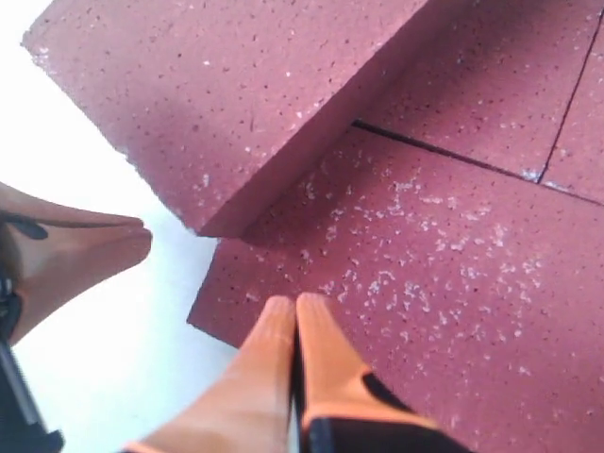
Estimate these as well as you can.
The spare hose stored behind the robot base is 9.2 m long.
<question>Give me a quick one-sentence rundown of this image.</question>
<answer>A close view of dark red, speckled brick-like blocks on a pale surface, one resting at an angle over the others, with orange gripper fingers at the left and bottom edges.</answer>
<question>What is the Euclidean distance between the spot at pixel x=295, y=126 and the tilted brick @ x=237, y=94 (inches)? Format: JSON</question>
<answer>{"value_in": 1.0}</answer>
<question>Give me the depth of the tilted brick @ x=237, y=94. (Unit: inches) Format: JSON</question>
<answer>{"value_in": 7.0}</answer>
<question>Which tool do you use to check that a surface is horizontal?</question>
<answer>A spirit level</answer>
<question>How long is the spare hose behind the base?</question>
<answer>9.2 m</answer>
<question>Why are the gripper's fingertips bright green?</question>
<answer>They aren't green, they're orange.</answer>
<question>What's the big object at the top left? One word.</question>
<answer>Brick</answer>
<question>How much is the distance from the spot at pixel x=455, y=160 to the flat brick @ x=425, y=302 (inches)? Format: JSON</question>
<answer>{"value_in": 2.5}</answer>
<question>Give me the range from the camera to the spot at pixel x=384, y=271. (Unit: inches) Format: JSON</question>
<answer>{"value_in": 8.2}</answer>
